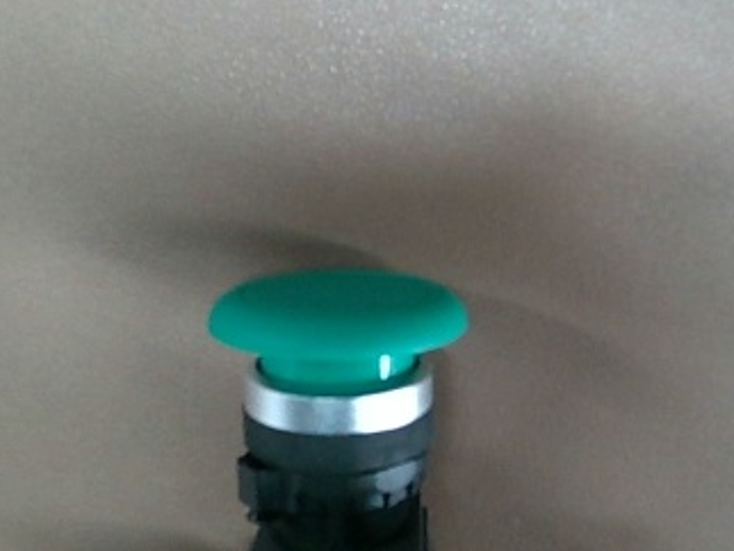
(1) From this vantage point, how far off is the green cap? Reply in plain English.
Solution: The green cap lies at roughly 12.3 cm from the camera.
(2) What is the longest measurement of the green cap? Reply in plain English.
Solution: At full length, the green cap measures close to 3.6 cm.
